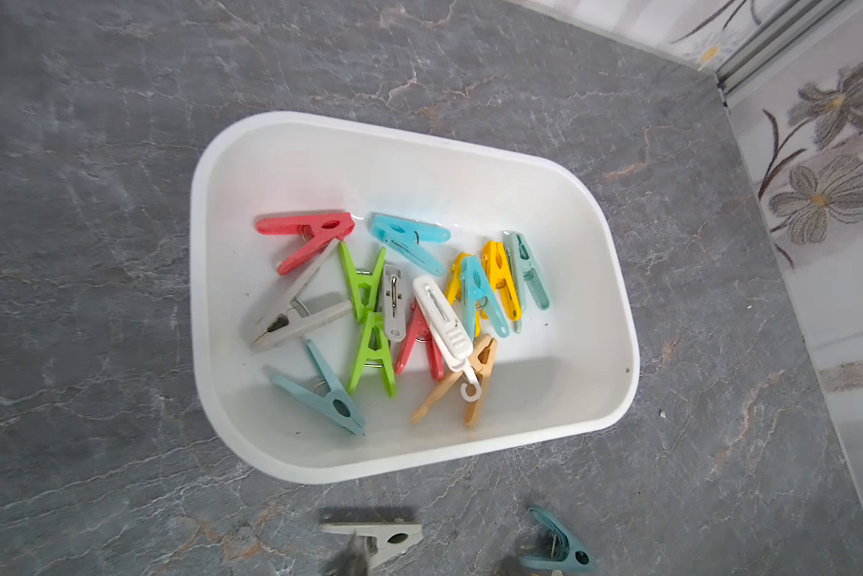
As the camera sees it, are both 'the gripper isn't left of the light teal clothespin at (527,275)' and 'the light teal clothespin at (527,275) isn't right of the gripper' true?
no

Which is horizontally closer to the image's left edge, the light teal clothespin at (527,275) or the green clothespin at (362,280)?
the green clothespin

